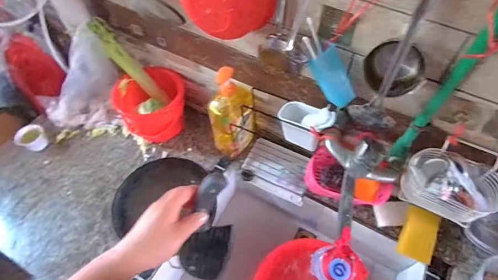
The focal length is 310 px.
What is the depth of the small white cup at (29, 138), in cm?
92.5
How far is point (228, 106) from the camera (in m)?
0.78
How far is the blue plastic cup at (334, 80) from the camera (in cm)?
60.5
